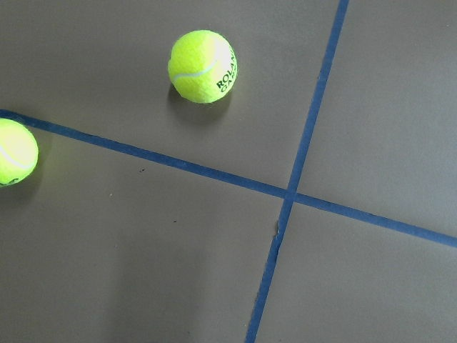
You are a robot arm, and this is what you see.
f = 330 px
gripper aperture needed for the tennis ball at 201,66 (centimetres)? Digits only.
6.6

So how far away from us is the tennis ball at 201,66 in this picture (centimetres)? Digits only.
29.6

